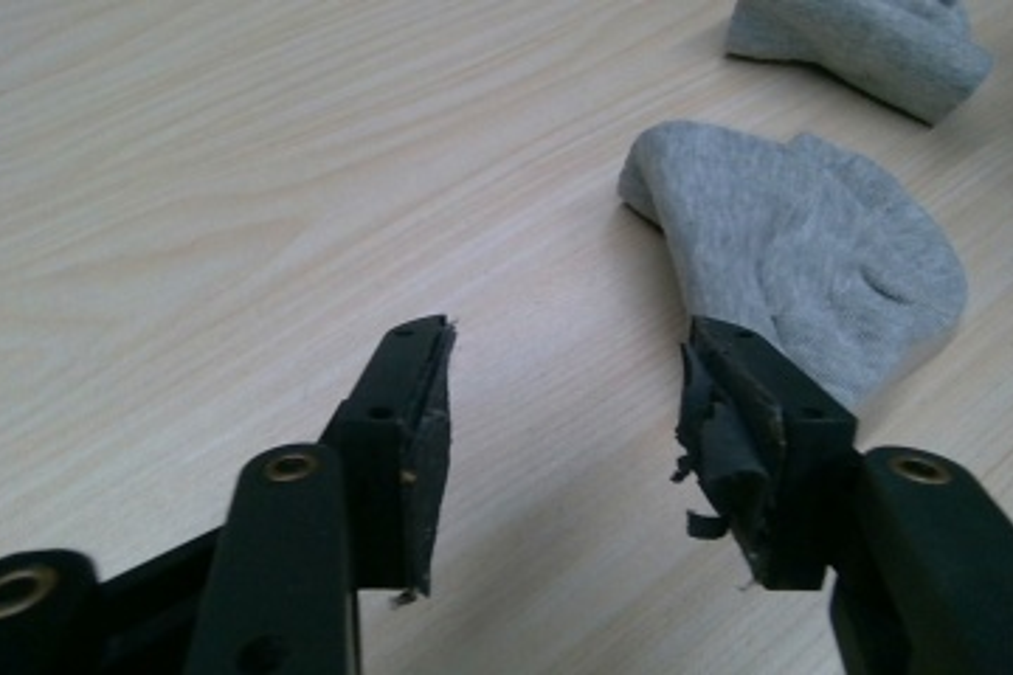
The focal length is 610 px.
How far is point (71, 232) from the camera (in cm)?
17.0
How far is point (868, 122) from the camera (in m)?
0.21
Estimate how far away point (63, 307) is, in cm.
15.7
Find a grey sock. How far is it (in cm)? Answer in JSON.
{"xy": [814, 260], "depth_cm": 15.2}
